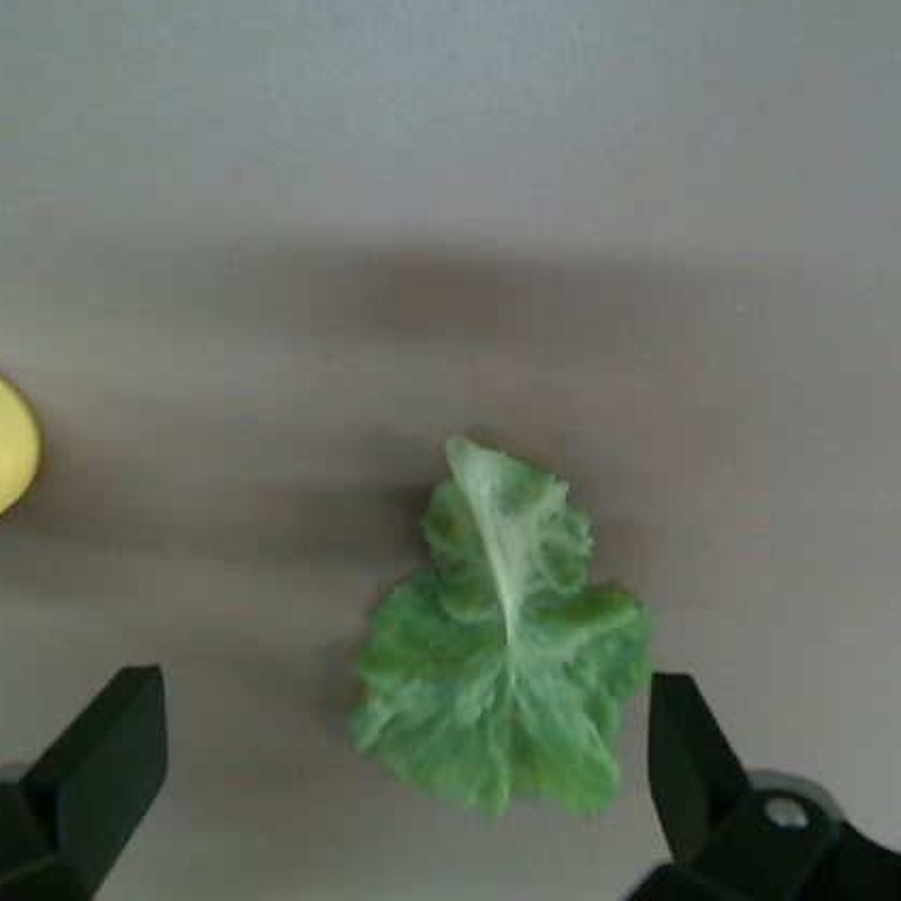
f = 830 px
Query: How far should the jaws open to grab the leaf at pixel (498,667)? Give it in centimetres.
Result: 10.7 centimetres.
Query: What's the camera depth reading for the leaf at pixel (498,667)? Give it in centimetres.
Result: 31.5 centimetres.
